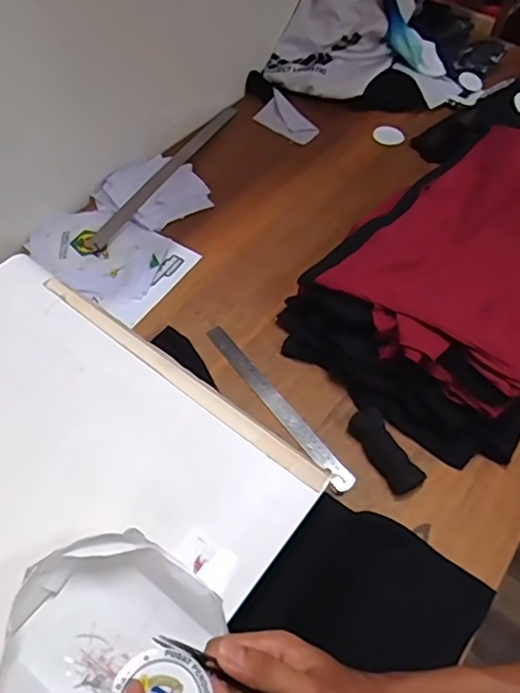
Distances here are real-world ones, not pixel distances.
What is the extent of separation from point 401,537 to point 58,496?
414 mm

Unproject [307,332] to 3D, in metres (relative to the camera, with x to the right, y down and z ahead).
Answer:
(0.073, -0.021, 0.891)

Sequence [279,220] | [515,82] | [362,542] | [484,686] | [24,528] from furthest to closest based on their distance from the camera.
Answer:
1. [515,82]
2. [279,220]
3. [362,542]
4. [24,528]
5. [484,686]

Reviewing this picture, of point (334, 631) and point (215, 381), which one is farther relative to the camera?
point (215, 381)

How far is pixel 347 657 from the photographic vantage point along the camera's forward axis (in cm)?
61.4

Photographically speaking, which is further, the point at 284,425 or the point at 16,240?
the point at 16,240

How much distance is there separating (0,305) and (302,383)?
1.427ft

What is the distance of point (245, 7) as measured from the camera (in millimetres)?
1213

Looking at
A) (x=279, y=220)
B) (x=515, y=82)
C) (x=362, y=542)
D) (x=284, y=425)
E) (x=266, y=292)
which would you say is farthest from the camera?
(x=515, y=82)

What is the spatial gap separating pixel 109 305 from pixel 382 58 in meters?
0.832

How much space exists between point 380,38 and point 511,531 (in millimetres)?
1038

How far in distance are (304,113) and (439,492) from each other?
849 mm

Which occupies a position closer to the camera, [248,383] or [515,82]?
[248,383]

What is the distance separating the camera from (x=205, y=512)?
595 mm

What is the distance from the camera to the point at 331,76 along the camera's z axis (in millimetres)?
1253

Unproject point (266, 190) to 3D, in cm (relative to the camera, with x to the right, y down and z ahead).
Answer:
(1.2, -31.5, 116.9)

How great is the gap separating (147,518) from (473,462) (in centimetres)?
48.8

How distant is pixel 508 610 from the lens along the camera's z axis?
4.815ft

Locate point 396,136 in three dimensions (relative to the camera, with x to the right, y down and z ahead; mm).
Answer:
(290, -447, 1238)

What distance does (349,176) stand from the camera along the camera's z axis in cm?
119.8

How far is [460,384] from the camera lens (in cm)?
79.6

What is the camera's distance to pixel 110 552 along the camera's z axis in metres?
0.516

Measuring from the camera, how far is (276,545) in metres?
0.579
